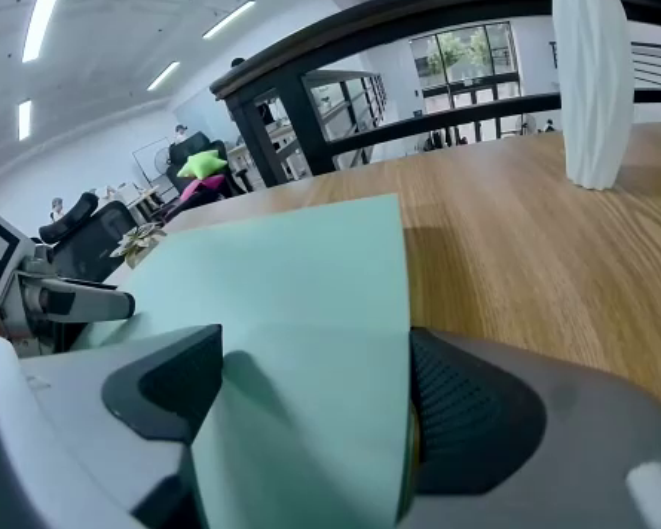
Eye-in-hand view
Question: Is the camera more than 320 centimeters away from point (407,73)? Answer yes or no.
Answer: yes

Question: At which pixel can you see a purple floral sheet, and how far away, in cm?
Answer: I can't answer that: there isn't a purple floral sheet in the photo.

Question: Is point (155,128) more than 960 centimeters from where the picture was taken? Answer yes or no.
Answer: no

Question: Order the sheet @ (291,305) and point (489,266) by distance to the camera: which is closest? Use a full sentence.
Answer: Between the sheet @ (291,305) and point (489,266), the one that comes first in depth is the sheet @ (291,305).

